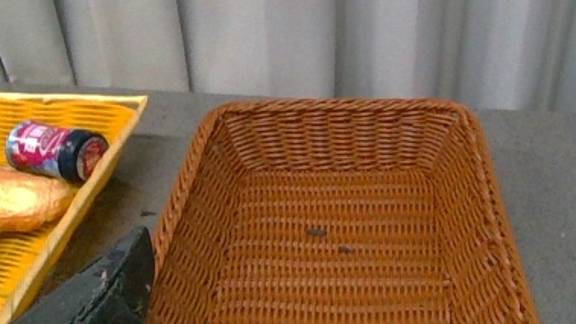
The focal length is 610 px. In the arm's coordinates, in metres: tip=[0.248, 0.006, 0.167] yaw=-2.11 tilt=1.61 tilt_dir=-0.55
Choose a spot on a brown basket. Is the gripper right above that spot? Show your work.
Brown basket: at (342, 315)
Going straight down, the gripper lands: below the picture
Gap right in the picture ≈ -0.013 m
Gap up in the picture ≈ 0.223 m
Picture right, in the arm's axes = (cos(yaw), sin(yaw)) = (cos(-2.11), sin(-2.11)) = (-0.513, -0.858)
Picture up, in the arm's axes = (-sin(yaw), cos(yaw)) = (0.858, -0.513)
Move = gap right * picture right + gap up * picture up = -0.013 * (-0.513, -0.858) + 0.223 * (0.858, -0.513) = (0.198, -0.103) m
New position = tip + move = (0.248, 0.006) + (0.198, -0.103) = (0.446, -0.097) m
Distance to move = sqrt(0.198^2 + (-0.103)^2) = 0.223 m
Lined up (within 0.02 m)? 0.223 >= 0.02, so no
